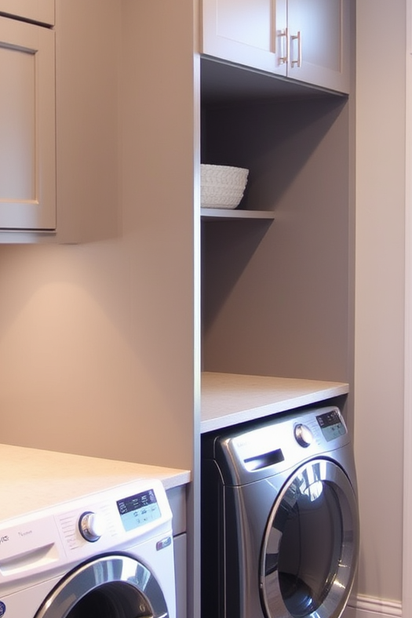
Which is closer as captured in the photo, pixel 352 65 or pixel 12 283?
pixel 12 283

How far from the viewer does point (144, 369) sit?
266 cm

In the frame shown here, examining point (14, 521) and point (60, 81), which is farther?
point (60, 81)

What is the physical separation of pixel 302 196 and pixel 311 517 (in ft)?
3.69

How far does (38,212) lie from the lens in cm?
243

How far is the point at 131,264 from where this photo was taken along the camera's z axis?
268cm

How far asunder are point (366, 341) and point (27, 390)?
129 cm

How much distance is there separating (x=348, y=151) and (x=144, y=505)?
1640 mm

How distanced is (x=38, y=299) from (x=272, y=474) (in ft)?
2.74

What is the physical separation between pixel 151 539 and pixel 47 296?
2.63 ft

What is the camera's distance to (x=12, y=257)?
2.85 m

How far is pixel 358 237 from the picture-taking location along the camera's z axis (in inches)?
139

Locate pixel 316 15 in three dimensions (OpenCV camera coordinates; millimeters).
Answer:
(357, -951, 3214)

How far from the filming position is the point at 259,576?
2.76m

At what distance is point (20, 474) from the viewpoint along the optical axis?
2.50 m

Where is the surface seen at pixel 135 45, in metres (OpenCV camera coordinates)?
(-0.19, -0.72, 2.67)

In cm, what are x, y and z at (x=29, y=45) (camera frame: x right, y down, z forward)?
(-43, -64, 237)

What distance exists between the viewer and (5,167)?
2.32 m

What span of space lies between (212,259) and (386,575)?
1288mm

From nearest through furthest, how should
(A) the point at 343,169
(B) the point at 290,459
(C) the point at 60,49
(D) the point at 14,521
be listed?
(D) the point at 14,521 → (C) the point at 60,49 → (B) the point at 290,459 → (A) the point at 343,169

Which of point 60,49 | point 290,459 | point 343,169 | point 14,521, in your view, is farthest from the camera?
point 343,169

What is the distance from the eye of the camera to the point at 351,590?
328 centimetres

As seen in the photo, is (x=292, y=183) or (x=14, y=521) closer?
(x=14, y=521)
